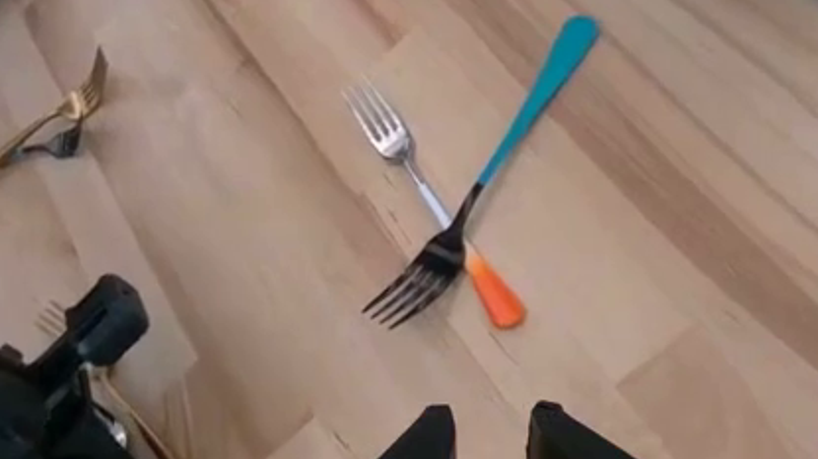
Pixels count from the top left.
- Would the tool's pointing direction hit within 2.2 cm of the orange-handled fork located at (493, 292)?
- nope
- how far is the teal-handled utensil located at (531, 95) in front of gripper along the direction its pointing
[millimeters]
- 273 mm in the pointing direction.
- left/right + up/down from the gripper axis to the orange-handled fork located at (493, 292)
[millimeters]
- Aligning the claw with the orange-handled fork located at (493, 292) in the tool frame takes 19 mm to the right and 49 mm down.
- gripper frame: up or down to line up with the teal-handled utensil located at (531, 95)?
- To aim directly at the teal-handled utensil located at (531, 95), the end effector must shift, in its own frame, up.
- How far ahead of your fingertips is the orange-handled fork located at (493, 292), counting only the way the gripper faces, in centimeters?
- The orange-handled fork located at (493, 292) is 22.0 cm ahead.
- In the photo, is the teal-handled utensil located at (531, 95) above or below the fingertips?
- In the photo, the teal-handled utensil located at (531, 95) is above the fingertips.
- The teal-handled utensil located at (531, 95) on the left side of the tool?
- nope
